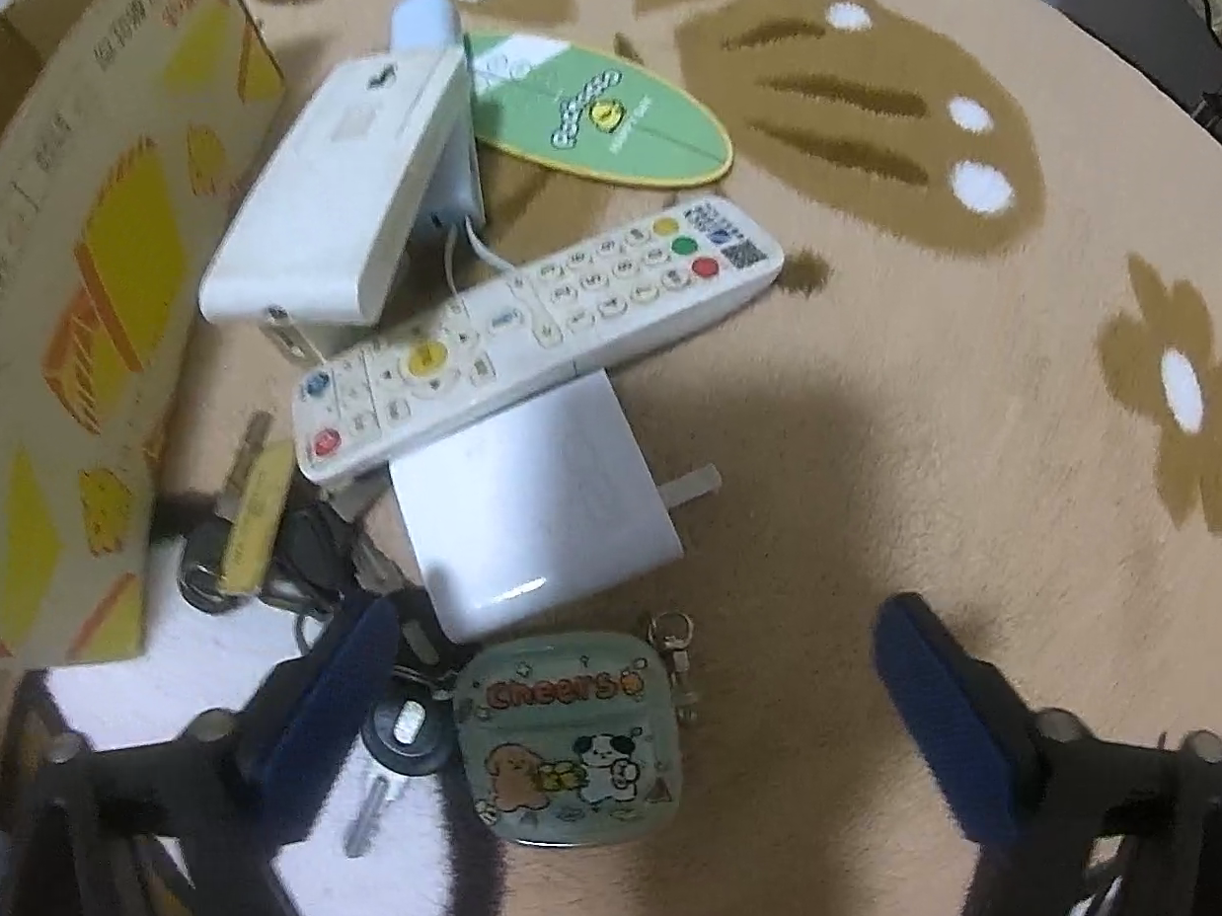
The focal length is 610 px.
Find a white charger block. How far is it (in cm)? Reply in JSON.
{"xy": [538, 512], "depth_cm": 14.0}
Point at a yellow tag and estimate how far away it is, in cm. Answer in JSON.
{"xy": [253, 531], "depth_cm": 14.8}
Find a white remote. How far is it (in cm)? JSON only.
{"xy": [538, 323], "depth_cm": 15.7}
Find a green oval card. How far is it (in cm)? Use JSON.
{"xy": [608, 116], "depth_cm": 19.6}
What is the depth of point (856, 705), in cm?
14.7
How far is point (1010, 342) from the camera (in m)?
0.177
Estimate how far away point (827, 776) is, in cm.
14.2
